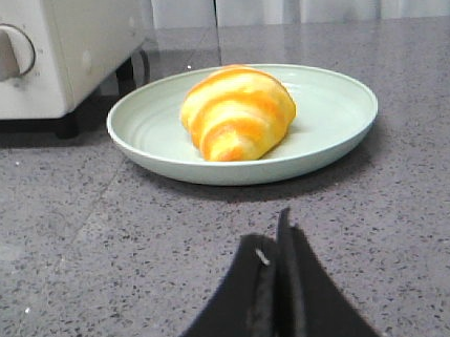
The TCP must translate sideways to align with the bread, by 0.02 m left.
Centering the tool tip on the plate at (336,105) calls for a sideways translation of 0.05 m right.
The scene depth at the bread is 0.34 m.
The approach-axis offset between the TCP and the plate is 0.30 m.
